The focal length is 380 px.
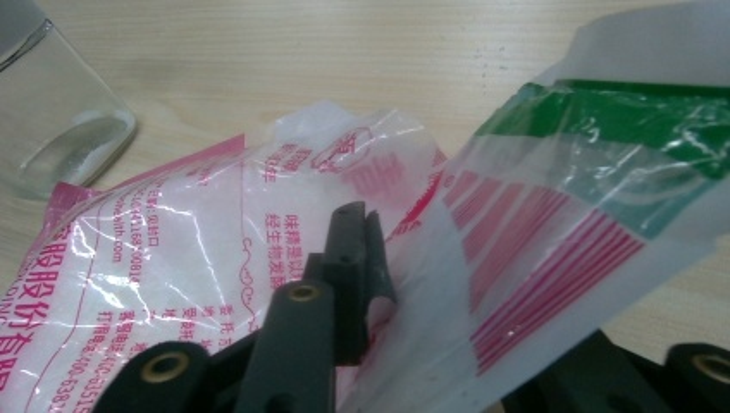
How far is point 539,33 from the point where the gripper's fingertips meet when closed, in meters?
0.173

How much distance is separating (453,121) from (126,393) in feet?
0.550

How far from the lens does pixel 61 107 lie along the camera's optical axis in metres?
0.193

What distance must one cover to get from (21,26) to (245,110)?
10.3 cm

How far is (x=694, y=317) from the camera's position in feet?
0.372

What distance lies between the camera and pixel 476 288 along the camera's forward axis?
0.071 meters

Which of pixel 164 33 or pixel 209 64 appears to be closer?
pixel 209 64

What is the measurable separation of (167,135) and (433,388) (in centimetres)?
22.3

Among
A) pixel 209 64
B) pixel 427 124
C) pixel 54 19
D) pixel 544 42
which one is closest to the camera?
pixel 427 124

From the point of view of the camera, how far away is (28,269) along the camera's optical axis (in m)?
0.101

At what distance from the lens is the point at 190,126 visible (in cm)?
22.9

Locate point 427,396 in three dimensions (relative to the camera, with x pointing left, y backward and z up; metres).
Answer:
(-0.011, -0.063, -0.032)

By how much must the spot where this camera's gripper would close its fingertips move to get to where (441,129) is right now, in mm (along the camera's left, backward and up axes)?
(-29, -70, 44)

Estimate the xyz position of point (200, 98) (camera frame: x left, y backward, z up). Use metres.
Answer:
(0.107, -0.245, 0.071)

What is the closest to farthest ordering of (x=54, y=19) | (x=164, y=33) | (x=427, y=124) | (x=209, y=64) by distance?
(x=427, y=124)
(x=209, y=64)
(x=164, y=33)
(x=54, y=19)

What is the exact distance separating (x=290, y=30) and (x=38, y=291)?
0.239m

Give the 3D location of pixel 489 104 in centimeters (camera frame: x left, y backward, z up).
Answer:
(-6.3, -18.6, 5.1)

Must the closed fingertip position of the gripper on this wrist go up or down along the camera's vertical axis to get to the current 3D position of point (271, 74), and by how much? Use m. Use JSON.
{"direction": "up", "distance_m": 0.093}

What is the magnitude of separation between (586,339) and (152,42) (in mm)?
372

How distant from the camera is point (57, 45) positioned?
7.24 inches

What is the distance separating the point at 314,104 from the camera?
0.217 m

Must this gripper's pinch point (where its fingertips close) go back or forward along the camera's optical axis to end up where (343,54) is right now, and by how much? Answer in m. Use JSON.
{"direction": "forward", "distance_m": 0.130}

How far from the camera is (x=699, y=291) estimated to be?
117 millimetres

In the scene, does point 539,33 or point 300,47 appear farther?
point 300,47

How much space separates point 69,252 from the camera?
103 millimetres

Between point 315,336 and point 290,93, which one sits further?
point 290,93
